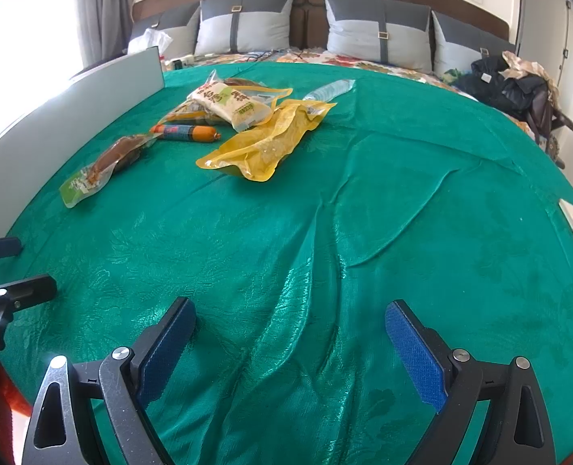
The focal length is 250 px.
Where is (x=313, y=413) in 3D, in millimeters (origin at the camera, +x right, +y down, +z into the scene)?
(11, 74, 82)

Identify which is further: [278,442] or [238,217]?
[238,217]

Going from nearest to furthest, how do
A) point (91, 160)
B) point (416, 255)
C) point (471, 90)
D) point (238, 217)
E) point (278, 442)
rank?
point (278, 442) → point (416, 255) → point (238, 217) → point (91, 160) → point (471, 90)

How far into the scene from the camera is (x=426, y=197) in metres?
0.17

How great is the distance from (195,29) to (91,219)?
1520mm

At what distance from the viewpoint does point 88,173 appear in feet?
0.59

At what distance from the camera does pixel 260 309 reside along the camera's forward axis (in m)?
0.12

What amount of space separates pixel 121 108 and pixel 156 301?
383 mm

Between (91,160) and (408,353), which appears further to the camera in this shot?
(91,160)

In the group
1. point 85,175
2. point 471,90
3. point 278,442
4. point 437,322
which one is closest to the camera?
point 278,442

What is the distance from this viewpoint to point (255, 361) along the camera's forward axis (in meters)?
0.10

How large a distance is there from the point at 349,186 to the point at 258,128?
0.316 feet

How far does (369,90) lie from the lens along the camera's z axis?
0.35 metres

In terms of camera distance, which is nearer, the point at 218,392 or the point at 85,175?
the point at 218,392

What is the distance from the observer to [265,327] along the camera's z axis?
0.11 m

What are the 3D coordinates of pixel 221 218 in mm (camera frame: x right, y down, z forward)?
(-41, -9, 155)

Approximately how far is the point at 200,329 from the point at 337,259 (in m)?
0.08

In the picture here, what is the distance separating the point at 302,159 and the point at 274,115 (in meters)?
0.06

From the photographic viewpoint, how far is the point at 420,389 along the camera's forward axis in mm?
66

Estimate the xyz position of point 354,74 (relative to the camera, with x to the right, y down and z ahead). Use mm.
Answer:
(139, -328, 428)

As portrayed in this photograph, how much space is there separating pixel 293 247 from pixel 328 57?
3.713ft

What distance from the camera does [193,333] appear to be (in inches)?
4.14

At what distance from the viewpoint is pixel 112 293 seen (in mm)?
117
